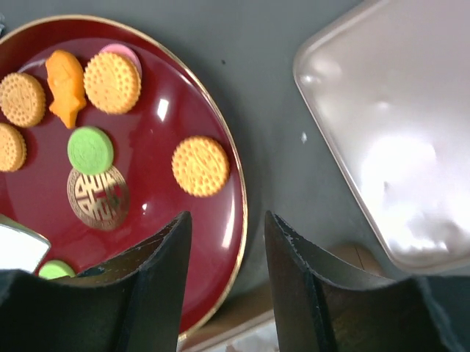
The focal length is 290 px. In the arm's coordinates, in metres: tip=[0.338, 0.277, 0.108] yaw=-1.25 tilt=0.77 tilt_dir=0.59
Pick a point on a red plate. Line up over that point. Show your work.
Red plate: pixel (175, 109)
Going straight down, the gripper lands at: (257, 188)
Error right in the picture ≈ -0.068 m
Error up in the picture ≈ 0.065 m
Picture right, in the arm's axes = (cos(yaw), sin(yaw)) = (cos(-1.25), sin(-1.25)) = (0.315, -0.949)
Picture up, in the arm's axes = (-sin(yaw), cos(yaw)) = (0.949, 0.315)
Move = error right * picture right + error up * picture up = -0.068 * (0.315, -0.949) + 0.065 * (0.949, 0.315) = (0.040, 0.085) m
Goal = tip + move = (0.338, 0.277) + (0.040, 0.085) = (0.378, 0.362) m
Distance to move = sqrt(0.040^2 + 0.085^2) = 0.094 m
Lined up to begin with (within 0.02 m)? 0.094 >= 0.02, so no
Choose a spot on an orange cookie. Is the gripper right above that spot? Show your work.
Orange cookie: pixel (200, 163)
Going straight down, the gripper lands at: (257, 188)
Error right in the picture ≈ -0.044 m
Error up in the picture ≈ 0.022 m
Picture right, in the arm's axes = (cos(yaw), sin(yaw)) = (cos(-1.25), sin(-1.25)) = (0.315, -0.949)
Picture up, in the arm's axes = (-sin(yaw), cos(yaw)) = (0.949, 0.315)
Move = error right * picture right + error up * picture up = -0.044 * (0.315, -0.949) + 0.022 * (0.949, 0.315) = (0.007, 0.049) m
Goal = tip + move = (0.338, 0.277) + (0.007, 0.049) = (0.345, 0.326) m
Distance to move = sqrt(0.007^2 + 0.049^2) = 0.049 m
Lined up (within 0.02 m)? 0.049 >= 0.02, so no
